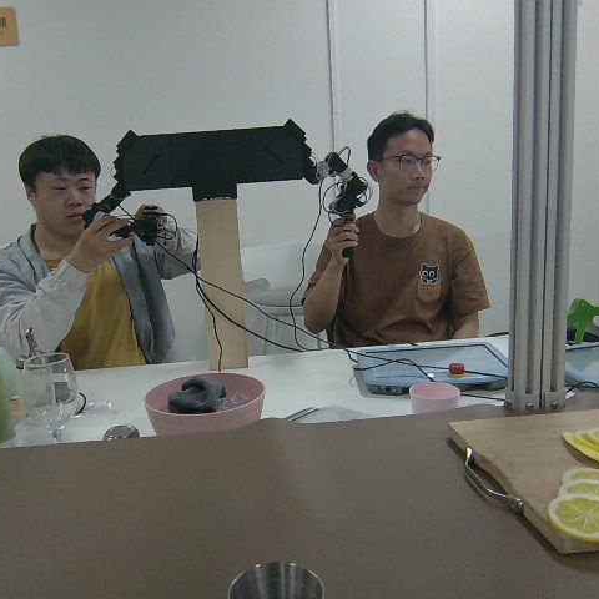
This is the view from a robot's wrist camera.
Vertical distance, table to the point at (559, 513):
0.025 m
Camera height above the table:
0.323 m
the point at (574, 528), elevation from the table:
0.024 m
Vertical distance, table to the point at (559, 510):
0.026 m
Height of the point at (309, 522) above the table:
0.000 m
